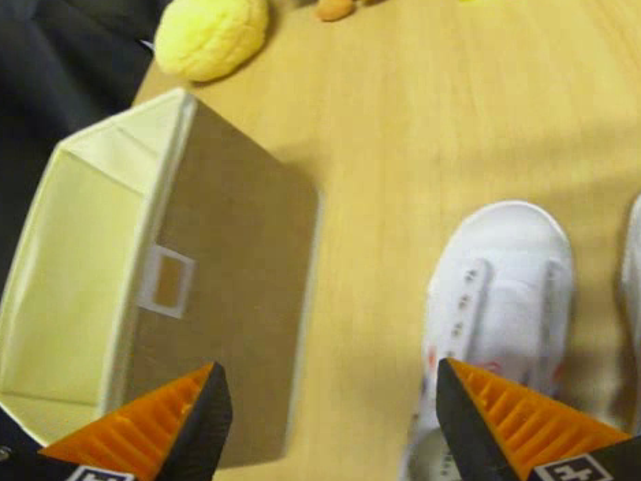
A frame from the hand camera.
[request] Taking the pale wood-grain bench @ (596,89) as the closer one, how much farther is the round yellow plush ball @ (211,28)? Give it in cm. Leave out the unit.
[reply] 18.0
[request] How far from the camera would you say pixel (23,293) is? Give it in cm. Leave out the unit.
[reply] 32.2
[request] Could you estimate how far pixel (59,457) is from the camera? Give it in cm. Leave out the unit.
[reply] 8.4
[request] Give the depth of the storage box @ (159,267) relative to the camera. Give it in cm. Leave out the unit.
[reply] 22.9
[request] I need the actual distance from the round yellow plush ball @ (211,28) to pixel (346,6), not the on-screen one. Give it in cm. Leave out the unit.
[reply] 16.4
